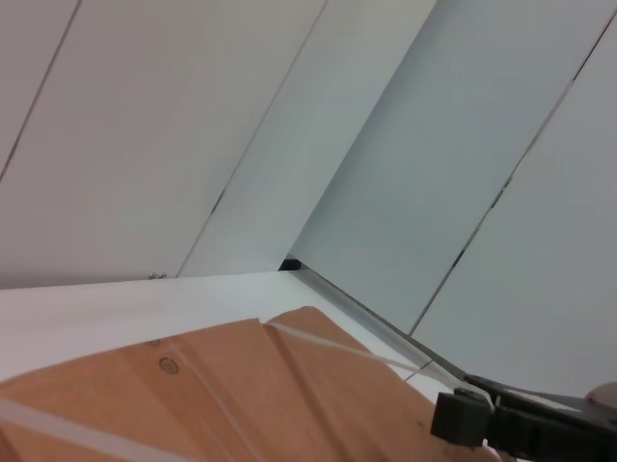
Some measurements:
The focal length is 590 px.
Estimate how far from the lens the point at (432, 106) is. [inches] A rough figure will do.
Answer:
49 inches
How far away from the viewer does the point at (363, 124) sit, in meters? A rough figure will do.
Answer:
1.27 meters
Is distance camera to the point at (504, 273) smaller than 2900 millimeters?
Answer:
yes
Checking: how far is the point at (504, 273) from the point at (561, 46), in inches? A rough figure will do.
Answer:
18 inches
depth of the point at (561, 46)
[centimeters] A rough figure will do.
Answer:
113 centimeters
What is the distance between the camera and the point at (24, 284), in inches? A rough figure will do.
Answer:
29 inches
